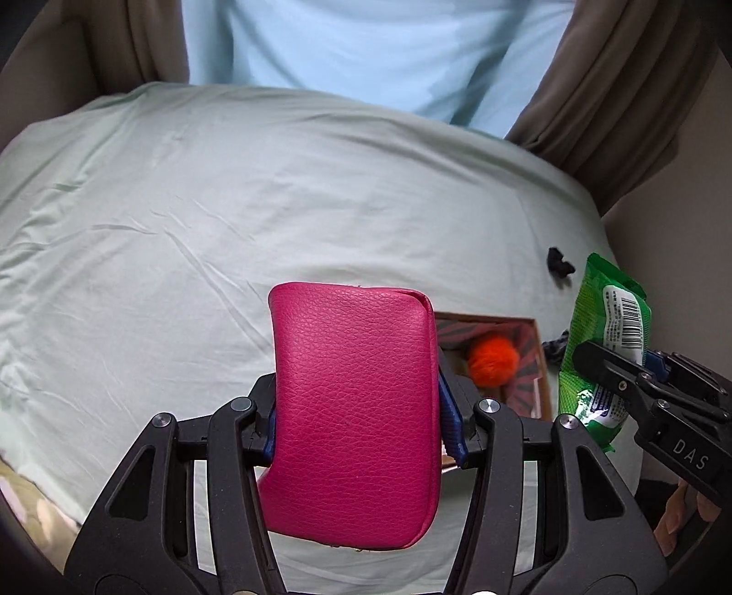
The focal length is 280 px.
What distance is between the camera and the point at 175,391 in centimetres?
27.8

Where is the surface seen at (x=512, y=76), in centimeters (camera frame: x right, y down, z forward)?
(48.4, -68.3, 65.1)

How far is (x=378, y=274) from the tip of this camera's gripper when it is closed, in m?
0.294

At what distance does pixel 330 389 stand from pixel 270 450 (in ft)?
0.086

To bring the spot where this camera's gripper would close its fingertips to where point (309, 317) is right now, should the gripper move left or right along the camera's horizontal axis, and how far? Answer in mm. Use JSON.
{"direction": "left", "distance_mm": 18}

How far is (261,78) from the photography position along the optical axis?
2.460 ft

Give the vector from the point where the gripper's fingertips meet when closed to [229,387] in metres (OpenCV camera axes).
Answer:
(-0.167, 0.094, 0.172)

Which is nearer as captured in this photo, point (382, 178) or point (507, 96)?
point (382, 178)

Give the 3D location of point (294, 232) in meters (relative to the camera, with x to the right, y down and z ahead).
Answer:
(-0.109, -0.077, 0.422)

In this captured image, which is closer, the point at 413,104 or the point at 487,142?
the point at 487,142

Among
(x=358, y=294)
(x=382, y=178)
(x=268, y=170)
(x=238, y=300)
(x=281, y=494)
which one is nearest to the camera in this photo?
(x=281, y=494)

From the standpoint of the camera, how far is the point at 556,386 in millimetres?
396

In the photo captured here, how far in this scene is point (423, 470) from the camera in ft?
0.233

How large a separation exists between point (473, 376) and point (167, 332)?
410mm

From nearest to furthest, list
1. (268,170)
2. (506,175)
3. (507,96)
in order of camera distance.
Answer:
(268,170), (506,175), (507,96)

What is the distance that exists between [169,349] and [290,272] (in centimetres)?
20.5

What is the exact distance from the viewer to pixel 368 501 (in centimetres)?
6.4

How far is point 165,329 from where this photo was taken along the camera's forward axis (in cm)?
30.8

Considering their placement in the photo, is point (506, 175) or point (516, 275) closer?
point (516, 275)

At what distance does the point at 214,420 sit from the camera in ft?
0.215

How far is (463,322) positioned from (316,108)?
56.5cm

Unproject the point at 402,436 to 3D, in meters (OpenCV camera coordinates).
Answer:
(0.011, 0.046, 0.075)

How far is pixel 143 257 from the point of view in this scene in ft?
1.122

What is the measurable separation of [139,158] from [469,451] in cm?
71.4

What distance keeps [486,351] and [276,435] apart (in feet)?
1.025

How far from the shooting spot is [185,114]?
50.9cm

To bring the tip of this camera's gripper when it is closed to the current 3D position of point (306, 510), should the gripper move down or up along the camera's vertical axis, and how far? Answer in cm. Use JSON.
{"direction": "down", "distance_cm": 3.1}
